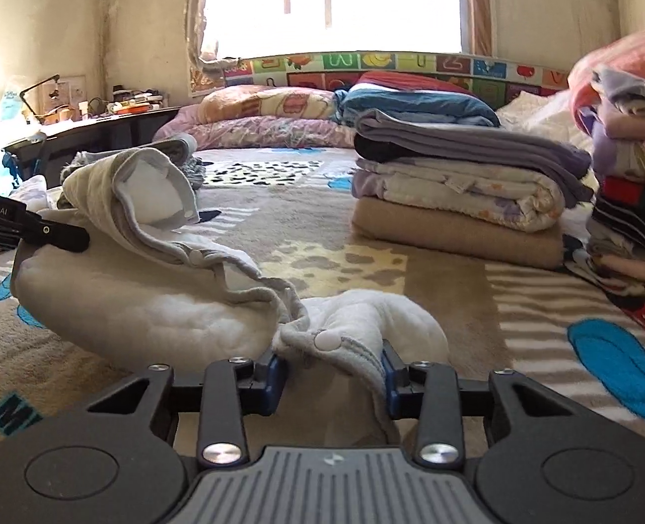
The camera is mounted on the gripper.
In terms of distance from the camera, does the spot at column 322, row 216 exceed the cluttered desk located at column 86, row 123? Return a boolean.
False
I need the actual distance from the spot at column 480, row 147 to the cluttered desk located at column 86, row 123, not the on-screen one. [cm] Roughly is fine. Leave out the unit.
151
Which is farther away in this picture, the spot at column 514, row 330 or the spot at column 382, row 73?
spot at column 382, row 73
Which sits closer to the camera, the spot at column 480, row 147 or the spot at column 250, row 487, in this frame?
spot at column 250, row 487
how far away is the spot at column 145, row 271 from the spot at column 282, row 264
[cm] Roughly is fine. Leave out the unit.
20
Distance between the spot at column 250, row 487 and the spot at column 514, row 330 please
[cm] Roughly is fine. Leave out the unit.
25
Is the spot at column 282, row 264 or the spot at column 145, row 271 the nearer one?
spot at column 145, row 271
